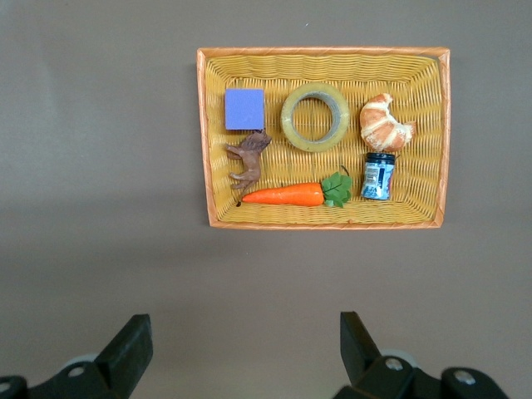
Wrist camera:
1. To steer the gripper away from the croissant near (383, 133), which vertical direction in the image is correct?
down
2. Is it left or right that the croissant near (383, 133) needs to move in order to be horizontally centred in the image?
left
3. Keeping the gripper still, would the tape near (324, 91) need to go left to be in line with it? (yes/no)
yes
